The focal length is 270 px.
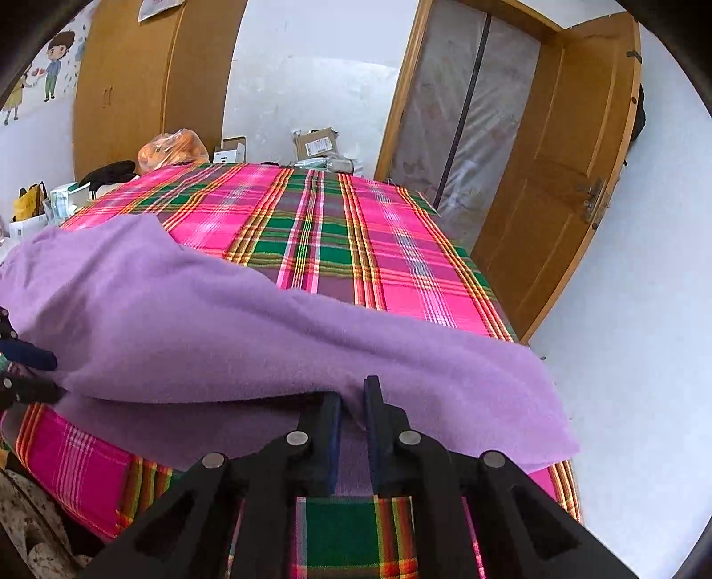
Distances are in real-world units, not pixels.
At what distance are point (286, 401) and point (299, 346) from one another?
1.51 inches

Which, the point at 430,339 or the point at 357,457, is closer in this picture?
the point at 357,457

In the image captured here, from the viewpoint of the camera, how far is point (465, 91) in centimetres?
117.7

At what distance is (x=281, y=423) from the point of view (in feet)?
0.434

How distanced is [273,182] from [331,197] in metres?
0.136

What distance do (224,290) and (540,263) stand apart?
1.220 meters

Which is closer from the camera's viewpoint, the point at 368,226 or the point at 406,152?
the point at 368,226

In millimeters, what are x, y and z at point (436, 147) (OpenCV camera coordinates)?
(533, -1054, 1459)

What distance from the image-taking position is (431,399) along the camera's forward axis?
0.167 meters

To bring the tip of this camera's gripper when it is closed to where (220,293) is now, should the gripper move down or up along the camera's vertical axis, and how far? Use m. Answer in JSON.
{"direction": "up", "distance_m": 0.051}

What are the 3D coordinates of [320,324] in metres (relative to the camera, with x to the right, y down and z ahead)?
(-0.023, 0.008, 0.187)

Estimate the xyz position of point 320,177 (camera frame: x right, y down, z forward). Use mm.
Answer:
(-76, -312, 577)

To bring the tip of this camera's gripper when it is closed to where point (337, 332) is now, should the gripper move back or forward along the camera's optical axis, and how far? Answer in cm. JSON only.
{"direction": "forward", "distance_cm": 5.7}

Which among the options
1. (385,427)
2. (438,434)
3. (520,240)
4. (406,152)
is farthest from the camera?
(406,152)

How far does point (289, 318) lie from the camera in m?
0.184

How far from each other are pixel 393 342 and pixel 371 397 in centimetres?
8.6

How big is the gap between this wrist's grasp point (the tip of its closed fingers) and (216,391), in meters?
0.076

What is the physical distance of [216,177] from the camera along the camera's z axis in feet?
1.603

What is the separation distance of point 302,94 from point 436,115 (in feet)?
2.703

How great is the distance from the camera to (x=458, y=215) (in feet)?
5.718

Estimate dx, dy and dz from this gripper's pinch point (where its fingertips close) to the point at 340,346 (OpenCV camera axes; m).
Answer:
(-0.009, -0.014, 0.054)

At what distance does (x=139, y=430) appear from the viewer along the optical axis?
11.5 centimetres

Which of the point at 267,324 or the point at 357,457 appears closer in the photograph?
the point at 357,457

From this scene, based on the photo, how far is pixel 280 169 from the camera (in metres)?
0.597

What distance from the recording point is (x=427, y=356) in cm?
18.9

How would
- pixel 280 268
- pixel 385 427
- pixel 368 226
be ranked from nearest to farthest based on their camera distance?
pixel 385 427 → pixel 280 268 → pixel 368 226

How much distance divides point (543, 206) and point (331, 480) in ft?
4.581
